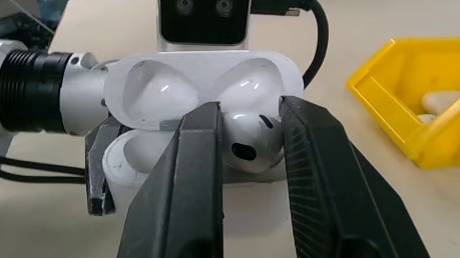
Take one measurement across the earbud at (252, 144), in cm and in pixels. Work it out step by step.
Physical span ≈ 1.5 cm
Endpoints: (252, 113), (252, 172)
Span in the image = 172 − 113 = 59 px
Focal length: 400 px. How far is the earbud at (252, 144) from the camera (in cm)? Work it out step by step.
Distance = focal length × physical span ÷ span in the image = 400 × 1.5 ÷ 59 = 10.2 cm
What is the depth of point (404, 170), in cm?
31.9
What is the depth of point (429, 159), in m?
0.313
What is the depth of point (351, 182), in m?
0.066
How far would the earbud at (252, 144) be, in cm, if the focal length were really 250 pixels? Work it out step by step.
Distance = focal length × physical span ÷ span in the image = 250 × 1.5 ÷ 59 = 6.4 cm
